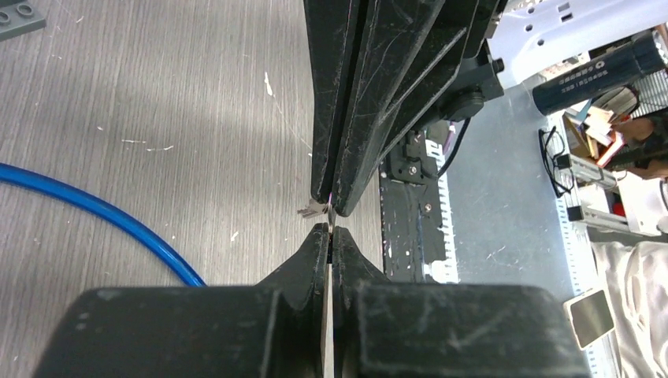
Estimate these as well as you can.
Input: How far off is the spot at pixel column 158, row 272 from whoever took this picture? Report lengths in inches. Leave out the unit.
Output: 10.5
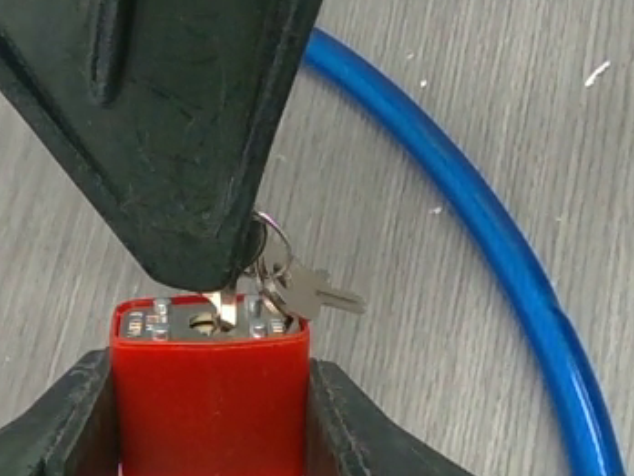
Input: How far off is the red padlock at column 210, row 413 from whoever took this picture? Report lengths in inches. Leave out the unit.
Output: 5.1
